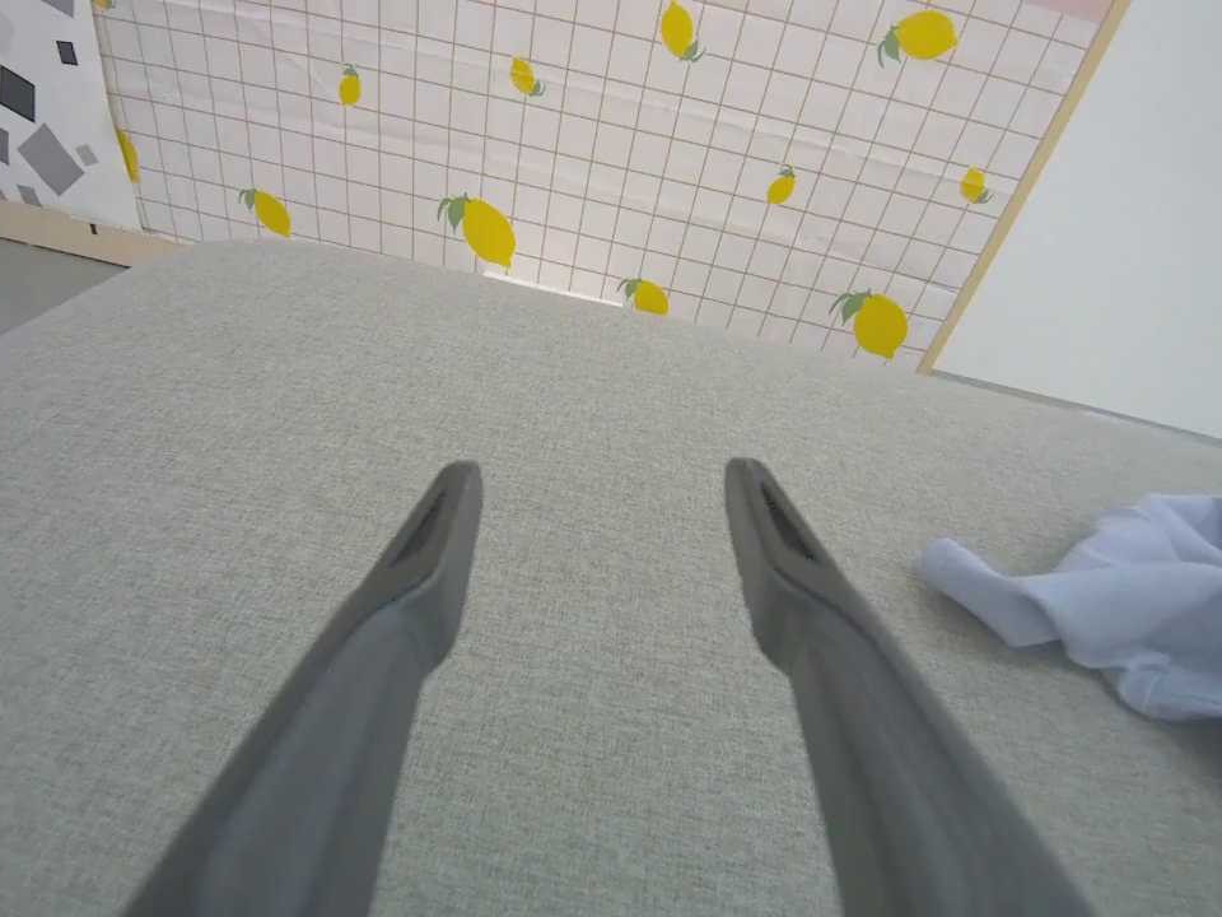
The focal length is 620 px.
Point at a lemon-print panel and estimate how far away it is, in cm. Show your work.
Pixel: (592, 152)
Endpoints: (136, 185), (1030, 185)
Size in pixels = 1030 - 136 = 894 px
Physical size ~ 127.7 cm
Distance = focal length * physical size / size in pixels = 620 * 127.7 / 894 = 88.6 cm
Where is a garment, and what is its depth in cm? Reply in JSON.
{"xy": [1192, 623], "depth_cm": 20.3}
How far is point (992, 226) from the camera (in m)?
0.81
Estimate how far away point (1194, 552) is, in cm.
23.4
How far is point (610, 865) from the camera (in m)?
0.15
